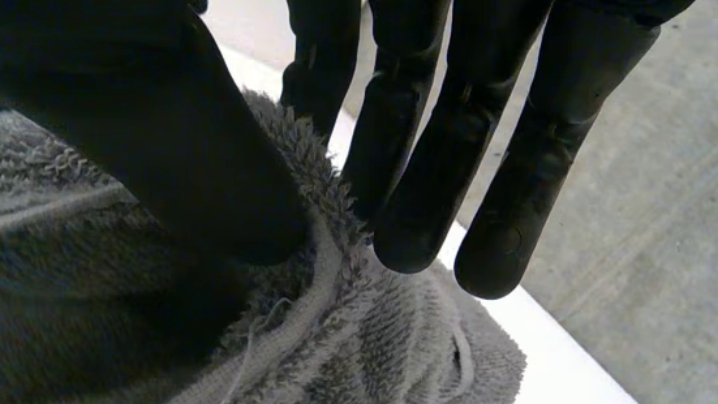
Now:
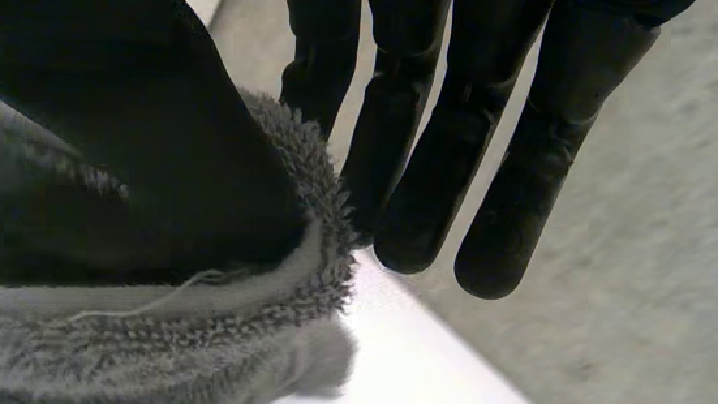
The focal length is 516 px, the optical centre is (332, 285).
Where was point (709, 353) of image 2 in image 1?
out of view
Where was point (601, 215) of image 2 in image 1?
out of view
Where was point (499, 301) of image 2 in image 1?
[664, 336]
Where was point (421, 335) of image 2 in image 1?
[569, 364]
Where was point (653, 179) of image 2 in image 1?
out of view
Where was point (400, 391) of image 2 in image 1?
out of view
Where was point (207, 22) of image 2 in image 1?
hidden
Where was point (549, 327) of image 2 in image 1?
out of view
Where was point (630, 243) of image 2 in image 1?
out of view
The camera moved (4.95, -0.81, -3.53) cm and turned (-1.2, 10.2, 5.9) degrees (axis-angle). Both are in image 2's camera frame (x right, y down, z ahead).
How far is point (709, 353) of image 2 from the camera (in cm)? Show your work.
Match in image 1: out of view, so can't triangulate
Depth by eye: about 52.0 cm
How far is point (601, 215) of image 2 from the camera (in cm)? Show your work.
Match in image 1: out of view, so can't triangulate
Depth by eye: about 56.8 cm
